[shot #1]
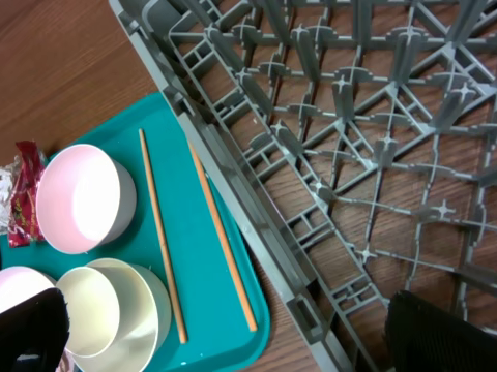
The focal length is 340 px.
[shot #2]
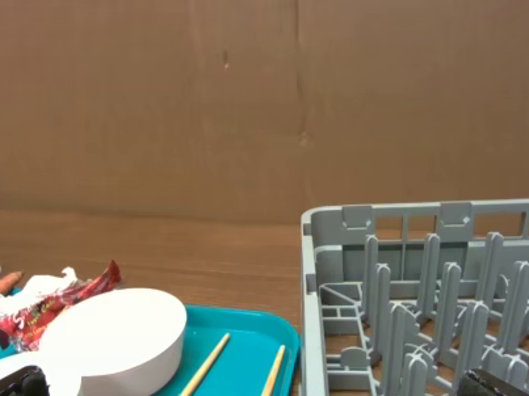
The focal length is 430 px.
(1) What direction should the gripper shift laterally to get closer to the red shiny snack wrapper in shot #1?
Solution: left
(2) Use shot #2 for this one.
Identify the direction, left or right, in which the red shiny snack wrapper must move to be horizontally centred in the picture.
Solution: right
